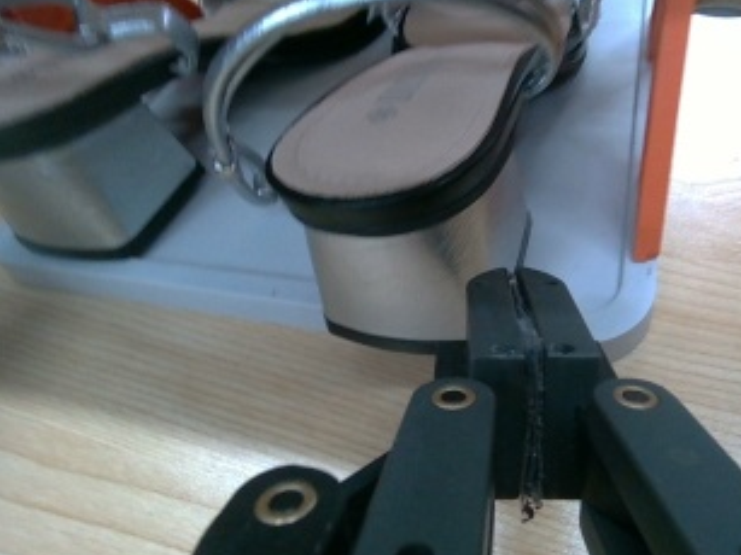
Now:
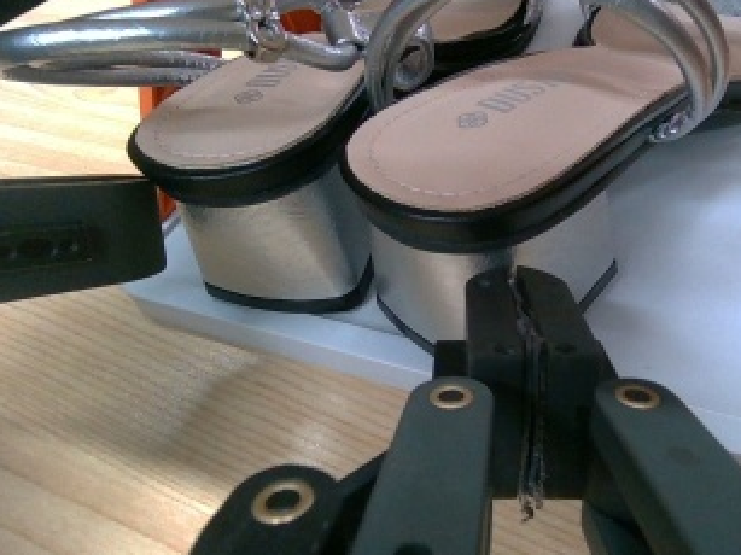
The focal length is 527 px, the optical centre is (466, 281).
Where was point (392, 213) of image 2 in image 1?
moved
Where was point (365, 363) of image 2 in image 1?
[194, 294]
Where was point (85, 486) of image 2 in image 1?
out of view
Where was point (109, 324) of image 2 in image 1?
out of view
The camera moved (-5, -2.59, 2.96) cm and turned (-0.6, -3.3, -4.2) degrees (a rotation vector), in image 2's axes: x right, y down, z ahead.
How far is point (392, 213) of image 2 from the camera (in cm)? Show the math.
In image 1: it moved, so can't triangulate
Estimated depth ≈ 9.7 cm
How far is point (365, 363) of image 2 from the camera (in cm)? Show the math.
In image 1: (194, 294)
Lens distortion: small
Corrected for the turn = (194, 294) rotated by (0.6, 3.3, 4.2) degrees = (231, 270)
Shift in x = 231 − 365 = -134 px
Pixels from centre = 231 − 466 = -235 px
Depth = (focal length × move right − pixels from centre × move ahead) ÷ shift = (527 × (-5) − (-235) × 2.96) ÷ (-134) = (-2635 − (-695.6)) ÷ (-134) = -1939.4 ÷ (-134) = 14.5 cm
